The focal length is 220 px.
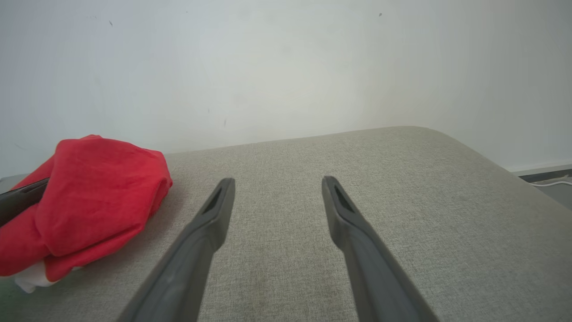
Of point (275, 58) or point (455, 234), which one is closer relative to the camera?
point (455, 234)

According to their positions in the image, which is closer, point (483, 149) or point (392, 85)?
point (392, 85)

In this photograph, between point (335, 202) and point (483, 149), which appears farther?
point (483, 149)

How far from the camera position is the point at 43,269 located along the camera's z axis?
0.497ft

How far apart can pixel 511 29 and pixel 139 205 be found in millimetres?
746

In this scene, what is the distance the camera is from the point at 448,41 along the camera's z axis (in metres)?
0.45

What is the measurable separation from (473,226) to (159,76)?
595 mm

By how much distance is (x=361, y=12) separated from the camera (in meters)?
0.42

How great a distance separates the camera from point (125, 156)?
0.20m

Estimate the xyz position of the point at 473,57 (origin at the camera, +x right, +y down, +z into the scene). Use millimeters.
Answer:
(415, -269, 470)

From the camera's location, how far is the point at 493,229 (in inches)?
7.75

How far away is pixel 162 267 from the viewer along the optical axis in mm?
65

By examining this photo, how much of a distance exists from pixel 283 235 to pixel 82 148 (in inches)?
7.26

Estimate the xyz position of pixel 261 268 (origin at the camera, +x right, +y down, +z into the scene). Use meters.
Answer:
(-0.021, 0.075, 0.184)

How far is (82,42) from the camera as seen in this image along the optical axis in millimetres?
437

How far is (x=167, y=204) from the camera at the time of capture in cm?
26.1

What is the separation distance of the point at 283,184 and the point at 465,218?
191mm
